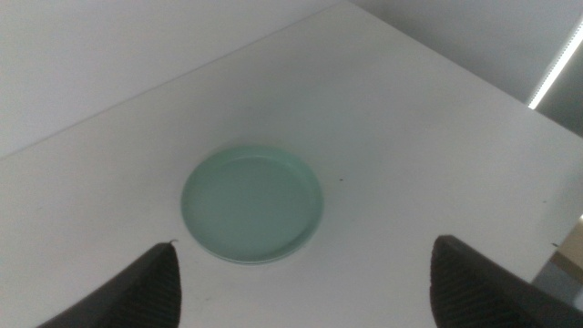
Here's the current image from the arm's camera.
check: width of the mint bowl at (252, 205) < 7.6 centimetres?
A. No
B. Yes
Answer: A
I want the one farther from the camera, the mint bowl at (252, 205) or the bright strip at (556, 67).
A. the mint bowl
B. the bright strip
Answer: B
